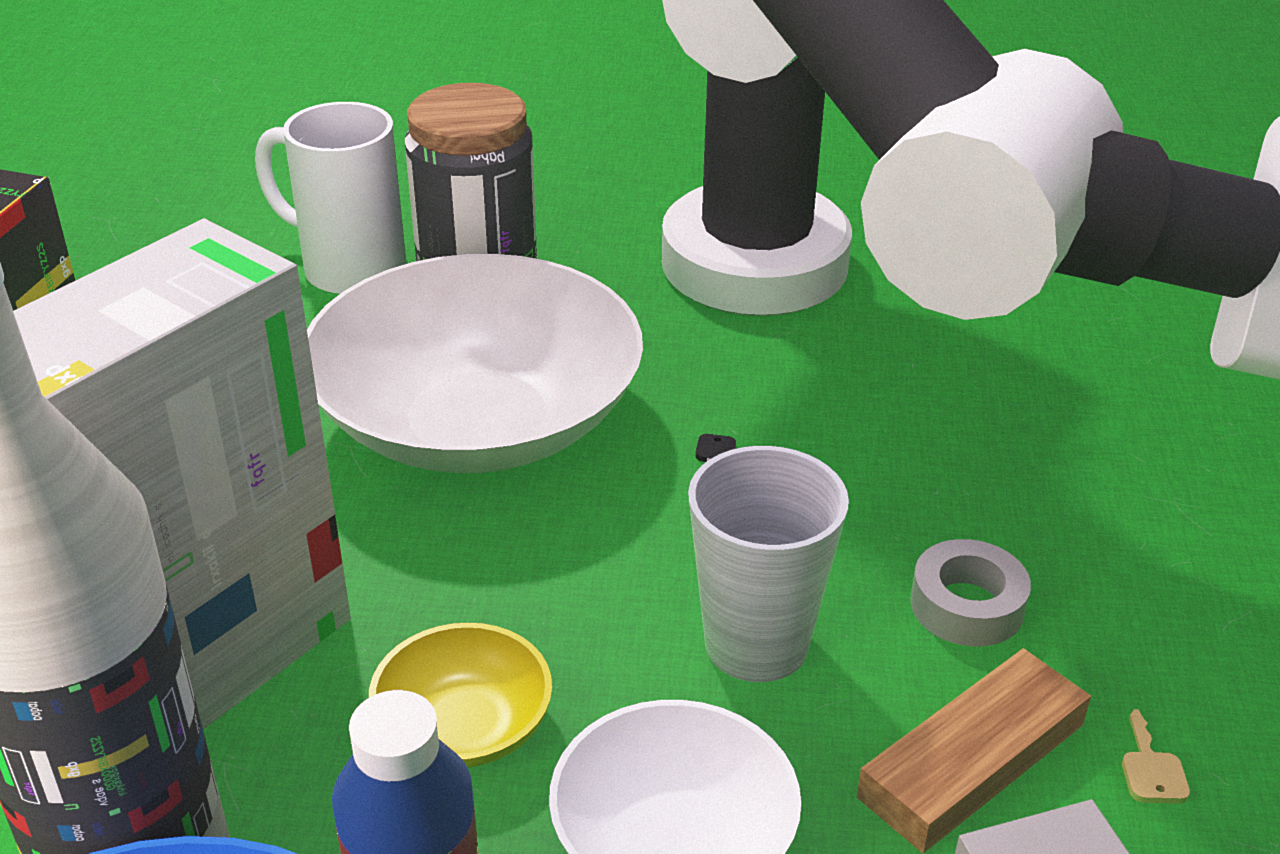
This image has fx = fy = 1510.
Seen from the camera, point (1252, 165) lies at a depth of 111 cm.
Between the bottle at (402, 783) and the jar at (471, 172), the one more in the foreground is the bottle.
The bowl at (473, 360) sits 90 cm from the camera.
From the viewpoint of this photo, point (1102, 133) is 70 cm away.
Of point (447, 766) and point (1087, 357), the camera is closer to point (447, 766).
